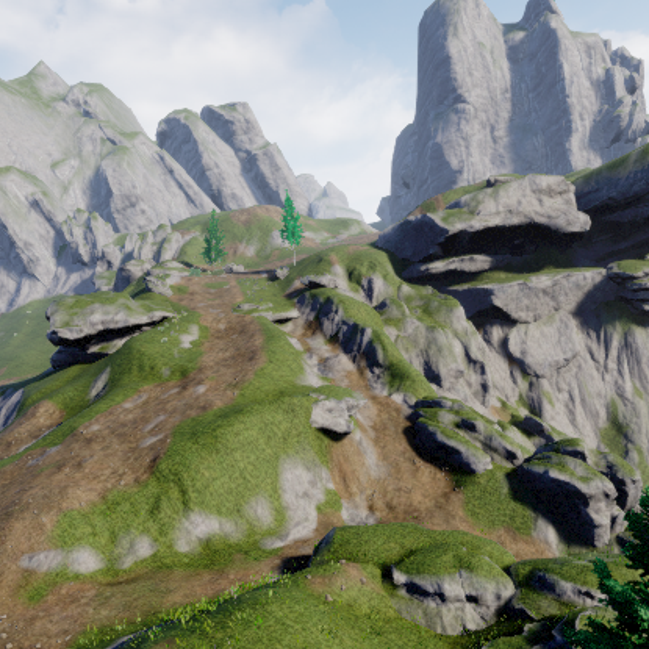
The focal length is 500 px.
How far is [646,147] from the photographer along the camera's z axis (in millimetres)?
70433

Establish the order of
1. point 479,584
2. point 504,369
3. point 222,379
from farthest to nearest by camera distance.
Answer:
point 504,369 > point 222,379 > point 479,584

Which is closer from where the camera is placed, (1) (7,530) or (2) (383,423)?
(1) (7,530)

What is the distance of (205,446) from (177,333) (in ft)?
69.9

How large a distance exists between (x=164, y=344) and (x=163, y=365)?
349 centimetres

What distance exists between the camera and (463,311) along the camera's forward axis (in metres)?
63.5

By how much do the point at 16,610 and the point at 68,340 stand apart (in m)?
35.7

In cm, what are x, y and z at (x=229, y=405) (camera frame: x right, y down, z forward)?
(-721, 619, 3674)

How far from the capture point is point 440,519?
109 ft

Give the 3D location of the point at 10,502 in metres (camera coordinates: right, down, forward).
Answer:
(-18.85, 10.69, 28.01)

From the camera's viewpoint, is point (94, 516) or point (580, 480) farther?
point (580, 480)

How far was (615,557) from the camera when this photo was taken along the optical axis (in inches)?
922

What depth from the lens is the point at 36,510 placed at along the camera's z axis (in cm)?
2668

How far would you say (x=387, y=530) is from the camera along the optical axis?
25.0 m

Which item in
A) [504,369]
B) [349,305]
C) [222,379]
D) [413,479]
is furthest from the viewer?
[504,369]

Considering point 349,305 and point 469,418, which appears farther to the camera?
point 349,305

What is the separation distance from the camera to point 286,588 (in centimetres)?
2005

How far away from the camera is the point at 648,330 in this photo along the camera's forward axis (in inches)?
2709

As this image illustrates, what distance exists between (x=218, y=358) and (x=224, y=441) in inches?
594

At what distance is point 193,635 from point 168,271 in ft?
206

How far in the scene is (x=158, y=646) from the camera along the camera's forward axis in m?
16.5

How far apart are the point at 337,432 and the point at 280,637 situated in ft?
63.5

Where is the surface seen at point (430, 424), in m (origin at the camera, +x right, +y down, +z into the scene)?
(8.26, 7.99, 39.22)
